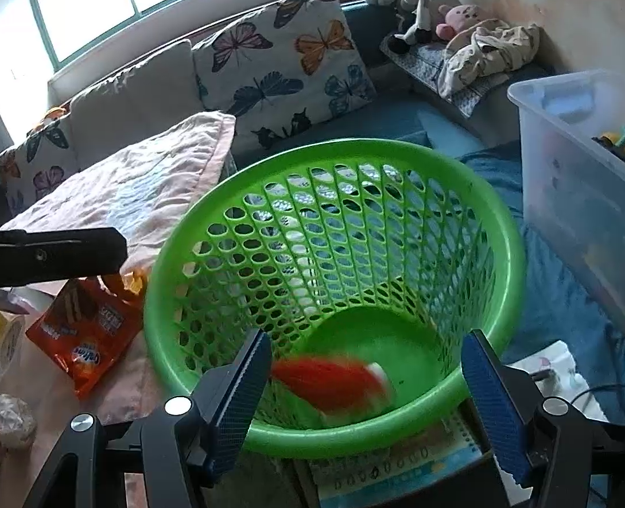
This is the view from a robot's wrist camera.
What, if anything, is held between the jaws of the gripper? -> Nothing appears to be held.
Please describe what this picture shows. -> The picture shows a round green basket with a blurred red object inside it, surrounded by butterfly-patterned cushions, blue fabric, a translucent bin and various household items.
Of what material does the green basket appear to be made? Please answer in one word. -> Plastic
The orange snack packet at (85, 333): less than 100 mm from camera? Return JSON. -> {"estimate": false}
